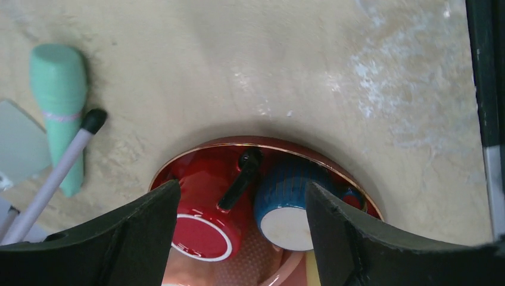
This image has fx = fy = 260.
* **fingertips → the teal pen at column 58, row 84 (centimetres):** 21
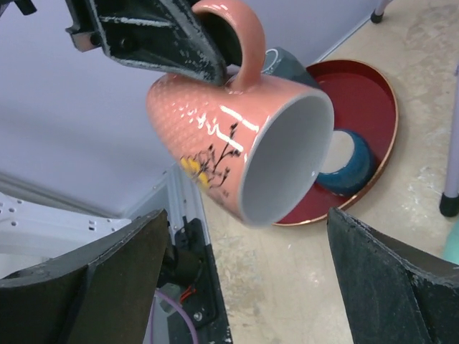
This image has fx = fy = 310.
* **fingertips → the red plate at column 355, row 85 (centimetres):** 44
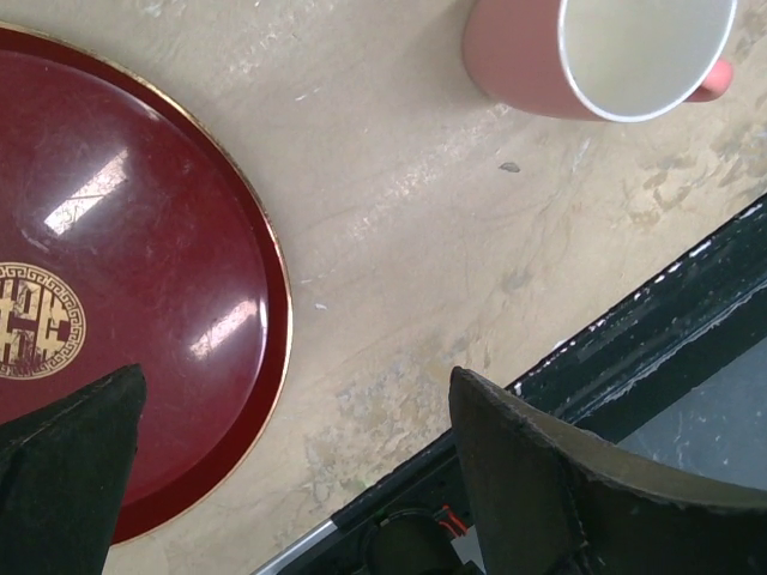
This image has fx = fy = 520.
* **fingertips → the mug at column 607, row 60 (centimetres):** 24
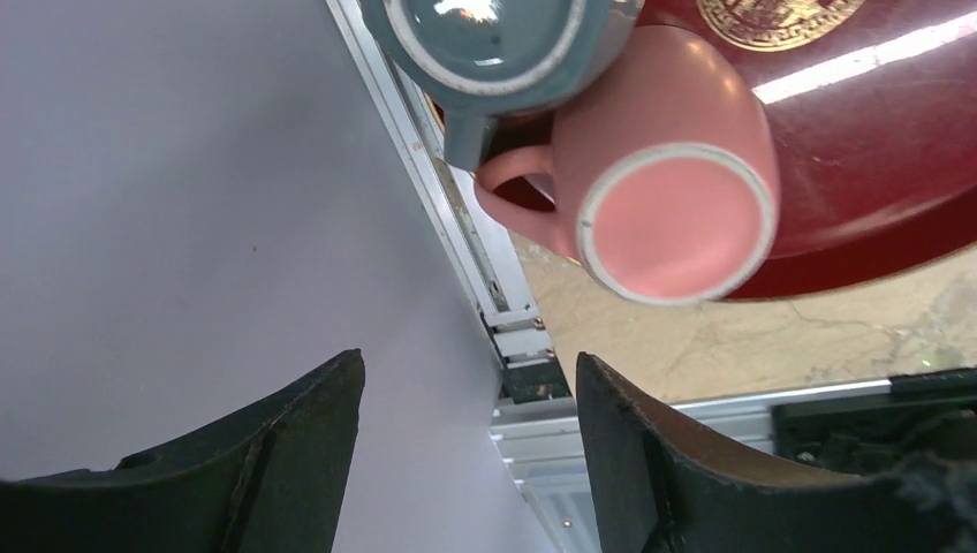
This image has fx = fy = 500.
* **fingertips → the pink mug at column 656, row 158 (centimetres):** 8
